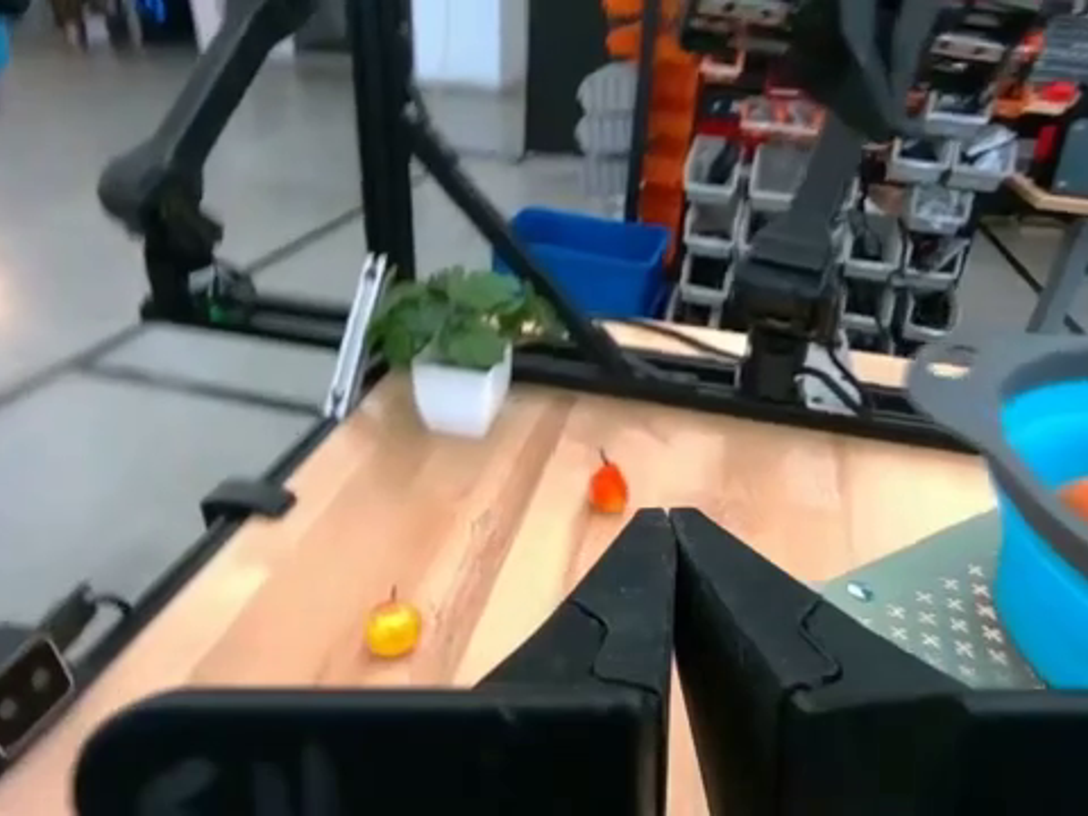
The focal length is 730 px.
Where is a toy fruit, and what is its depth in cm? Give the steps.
Location: (395, 622)
Opposite edges: (370, 651), (413, 608)
Span in the image = sqrt((413 - 370)^2 + (651 - 608)^2) = 61 px
True span ≈ 3.3 cm
Depth = focal length * true span / span in the image = 730 * 3.3 / 61 = 39.5 cm
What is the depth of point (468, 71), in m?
5.056
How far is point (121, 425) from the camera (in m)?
2.045
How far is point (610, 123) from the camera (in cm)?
264.0
